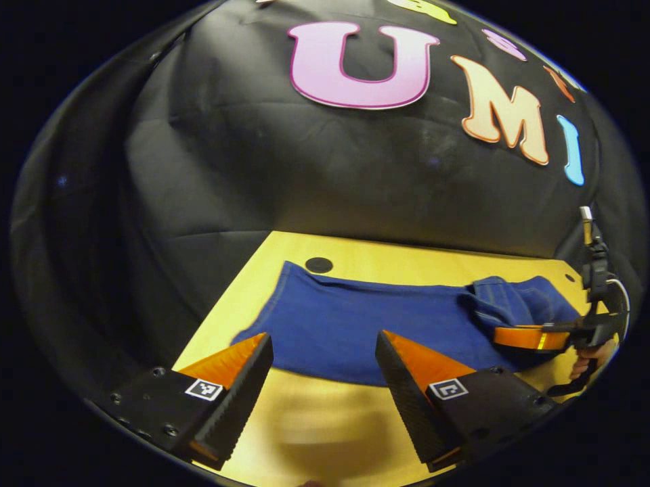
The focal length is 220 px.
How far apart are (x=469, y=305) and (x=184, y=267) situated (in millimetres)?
691

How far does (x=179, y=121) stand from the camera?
1.221 ft

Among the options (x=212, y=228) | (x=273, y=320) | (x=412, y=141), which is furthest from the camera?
(x=212, y=228)

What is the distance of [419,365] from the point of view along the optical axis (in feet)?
0.29

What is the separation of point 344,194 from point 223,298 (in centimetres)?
33.3

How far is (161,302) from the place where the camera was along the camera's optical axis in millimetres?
505

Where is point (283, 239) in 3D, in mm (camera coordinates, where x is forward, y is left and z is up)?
(506, 99, 12)

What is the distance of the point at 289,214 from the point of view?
0.49 m

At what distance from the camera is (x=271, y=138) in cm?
39.9

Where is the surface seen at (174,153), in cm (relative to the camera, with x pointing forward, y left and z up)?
(40.5, 38.1, 26.2)

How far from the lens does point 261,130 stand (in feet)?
1.28

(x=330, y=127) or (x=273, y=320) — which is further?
(x=330, y=127)

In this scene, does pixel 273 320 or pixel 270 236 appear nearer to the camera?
pixel 273 320

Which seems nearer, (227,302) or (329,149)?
(227,302)

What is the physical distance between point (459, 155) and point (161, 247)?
2.596ft

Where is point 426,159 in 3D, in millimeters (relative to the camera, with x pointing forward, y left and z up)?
(382, -210, 198)

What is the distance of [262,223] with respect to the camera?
51.1 centimetres

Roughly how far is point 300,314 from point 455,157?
454 mm

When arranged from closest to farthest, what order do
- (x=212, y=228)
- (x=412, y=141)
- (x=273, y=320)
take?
1. (x=273, y=320)
2. (x=412, y=141)
3. (x=212, y=228)

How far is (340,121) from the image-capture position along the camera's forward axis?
1.205ft

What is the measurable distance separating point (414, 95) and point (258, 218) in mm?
477

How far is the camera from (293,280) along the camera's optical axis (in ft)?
1.15

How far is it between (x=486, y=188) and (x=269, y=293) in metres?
0.52
